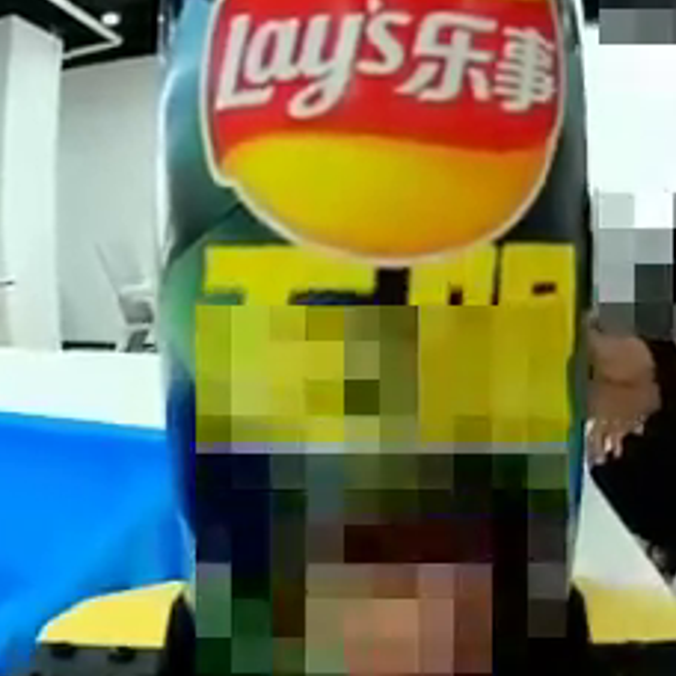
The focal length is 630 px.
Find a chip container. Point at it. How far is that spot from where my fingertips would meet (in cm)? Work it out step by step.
Where the fingertips would meet: pixel (362, 533), depth ≈ 12.4 cm
Chip container: pixel (378, 312), depth ≈ 7.0 cm
Forward = object depth - fingertip depth = 7.0 - 12.4 = -5.4 cm
Right of the fingertips ≈ 0.3 cm
Down from the fingertips ≈ -4.8 cm
Straight-line distance = sqrt(forward^2 + right^2 + down^2) = sqrt((-5.4)^2 + 0.3^2 + (-4.8)^2) = 7.2 cm
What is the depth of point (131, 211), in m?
4.62
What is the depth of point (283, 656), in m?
0.07
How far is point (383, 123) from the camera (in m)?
0.07
